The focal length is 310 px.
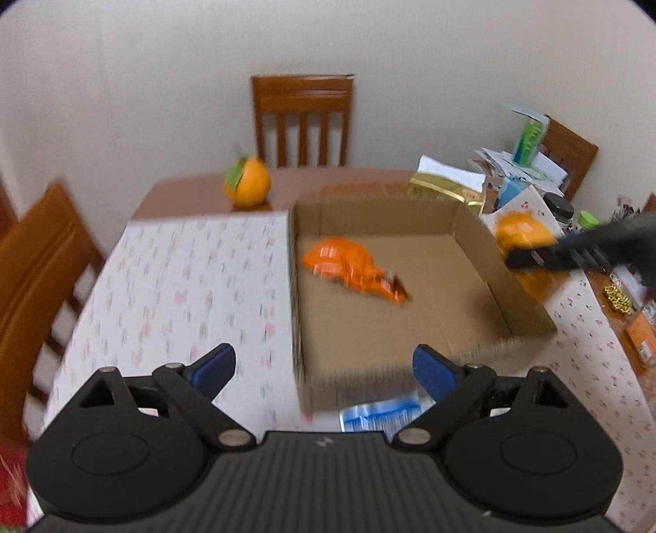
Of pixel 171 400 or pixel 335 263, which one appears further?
pixel 335 263

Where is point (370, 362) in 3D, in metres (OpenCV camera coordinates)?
(0.044, 0.083, 0.282)

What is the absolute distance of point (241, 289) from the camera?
36.0 cm

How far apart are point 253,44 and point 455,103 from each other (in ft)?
2.855

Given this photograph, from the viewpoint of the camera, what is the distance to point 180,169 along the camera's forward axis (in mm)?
1182

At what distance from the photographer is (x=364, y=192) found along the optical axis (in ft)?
1.788

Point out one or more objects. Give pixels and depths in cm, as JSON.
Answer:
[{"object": "blue-and-white packet", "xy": [380, 414], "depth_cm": 24.7}]

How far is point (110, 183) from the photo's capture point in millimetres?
1152

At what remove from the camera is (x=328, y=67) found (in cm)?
97.1

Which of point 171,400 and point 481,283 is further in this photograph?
point 481,283

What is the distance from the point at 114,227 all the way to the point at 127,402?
167.1cm

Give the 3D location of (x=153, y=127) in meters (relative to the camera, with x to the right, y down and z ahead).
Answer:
(-0.716, -0.622, 1.023)

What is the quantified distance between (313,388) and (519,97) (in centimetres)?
156.7

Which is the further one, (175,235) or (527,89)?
(527,89)

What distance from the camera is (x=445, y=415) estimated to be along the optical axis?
0.220ft

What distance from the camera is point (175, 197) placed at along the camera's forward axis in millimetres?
519

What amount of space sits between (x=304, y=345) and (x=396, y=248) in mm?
199

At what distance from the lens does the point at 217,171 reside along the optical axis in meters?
1.221
